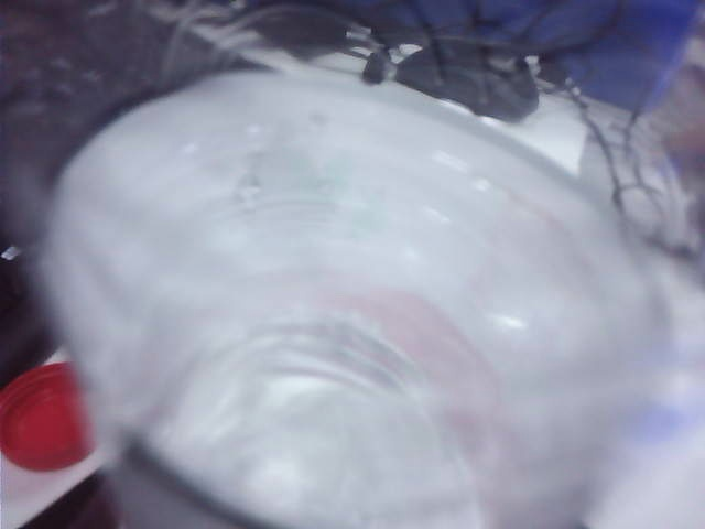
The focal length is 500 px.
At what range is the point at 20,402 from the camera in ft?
0.489

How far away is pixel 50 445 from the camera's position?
0.142 metres

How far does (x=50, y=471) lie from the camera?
0.142 meters

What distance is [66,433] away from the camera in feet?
0.478

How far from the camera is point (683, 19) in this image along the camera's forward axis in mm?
514

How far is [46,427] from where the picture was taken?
0.145m
